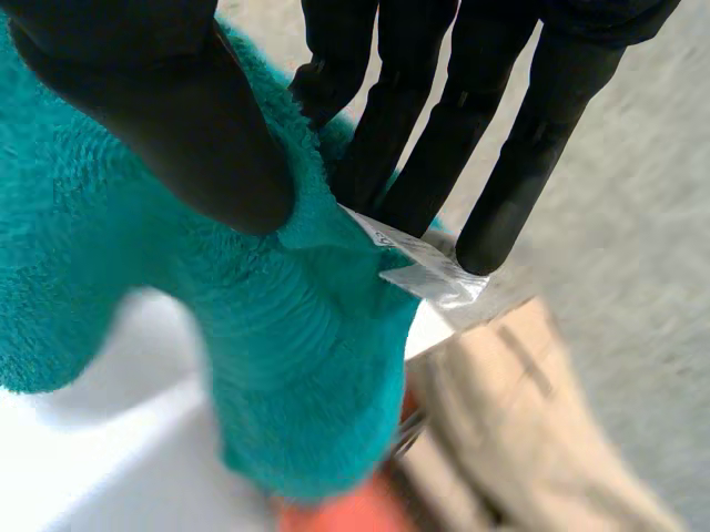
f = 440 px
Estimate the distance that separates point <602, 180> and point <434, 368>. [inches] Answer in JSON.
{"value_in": 17.2}
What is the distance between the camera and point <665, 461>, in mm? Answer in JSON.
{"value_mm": 594}
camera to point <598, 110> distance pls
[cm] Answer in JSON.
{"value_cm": 53.1}
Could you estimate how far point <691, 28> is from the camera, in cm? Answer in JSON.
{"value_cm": 47.4}
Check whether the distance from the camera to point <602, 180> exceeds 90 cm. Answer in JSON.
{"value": false}
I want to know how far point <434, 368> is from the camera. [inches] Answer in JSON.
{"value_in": 9.6}
